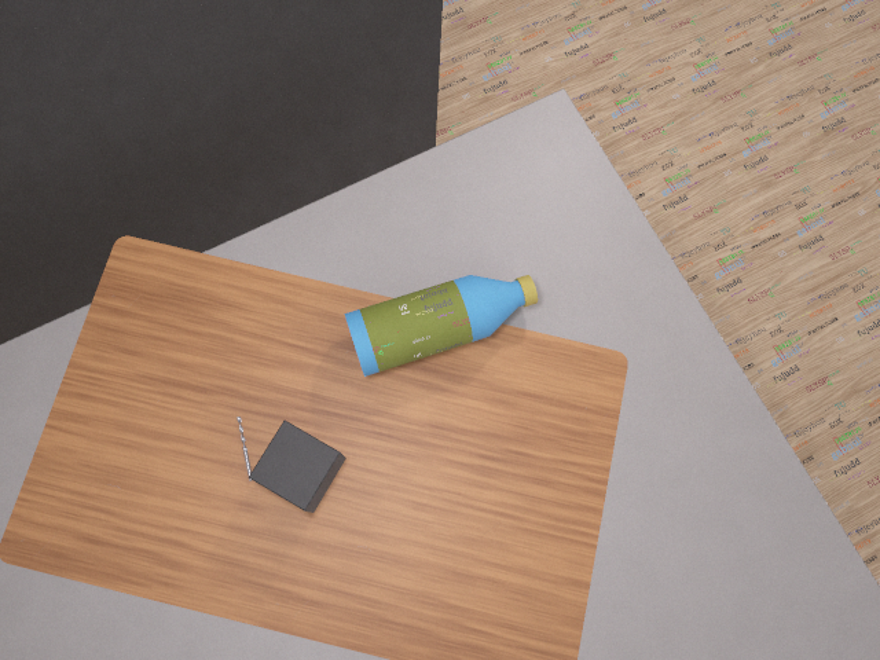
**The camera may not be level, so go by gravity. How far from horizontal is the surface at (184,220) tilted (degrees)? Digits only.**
90

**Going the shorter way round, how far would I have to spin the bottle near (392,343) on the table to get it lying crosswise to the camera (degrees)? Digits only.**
19

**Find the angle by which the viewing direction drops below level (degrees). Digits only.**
75

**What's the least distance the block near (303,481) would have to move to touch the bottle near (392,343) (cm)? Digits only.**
7

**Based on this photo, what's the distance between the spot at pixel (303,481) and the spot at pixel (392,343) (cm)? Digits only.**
15

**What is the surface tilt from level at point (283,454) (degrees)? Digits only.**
0

